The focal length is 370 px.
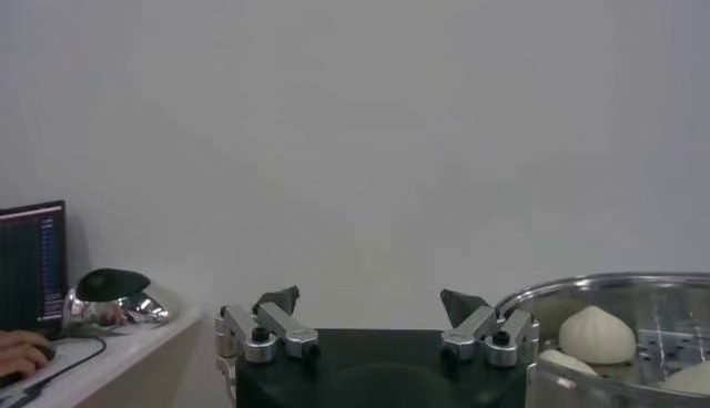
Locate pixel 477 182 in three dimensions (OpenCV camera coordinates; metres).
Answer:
(0.215, -0.041, 0.650)

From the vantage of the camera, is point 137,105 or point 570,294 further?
point 137,105

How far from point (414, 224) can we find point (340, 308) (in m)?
0.213

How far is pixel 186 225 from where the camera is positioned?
70.3 cm

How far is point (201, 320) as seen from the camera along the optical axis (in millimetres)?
716

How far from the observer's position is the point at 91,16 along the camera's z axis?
0.690 meters

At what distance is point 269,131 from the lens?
0.675 m

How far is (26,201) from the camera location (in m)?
0.734

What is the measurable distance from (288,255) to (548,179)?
489 millimetres

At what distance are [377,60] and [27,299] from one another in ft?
2.573

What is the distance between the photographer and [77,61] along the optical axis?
2.300 ft

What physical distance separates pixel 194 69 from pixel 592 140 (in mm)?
727

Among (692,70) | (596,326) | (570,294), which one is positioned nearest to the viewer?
(596,326)

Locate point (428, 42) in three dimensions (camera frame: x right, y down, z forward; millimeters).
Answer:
(126, -283, 634)

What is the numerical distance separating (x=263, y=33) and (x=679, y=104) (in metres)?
0.728

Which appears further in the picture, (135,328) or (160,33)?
(160,33)

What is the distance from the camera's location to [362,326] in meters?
0.693

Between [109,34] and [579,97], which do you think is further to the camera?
[109,34]

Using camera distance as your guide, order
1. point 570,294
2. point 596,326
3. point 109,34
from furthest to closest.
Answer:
point 109,34
point 570,294
point 596,326

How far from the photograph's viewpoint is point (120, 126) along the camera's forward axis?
70.2cm

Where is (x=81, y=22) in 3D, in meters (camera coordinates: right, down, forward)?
(-0.528, -0.350, 0.693)

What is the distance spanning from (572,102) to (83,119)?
0.912m

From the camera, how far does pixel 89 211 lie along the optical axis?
0.720 meters
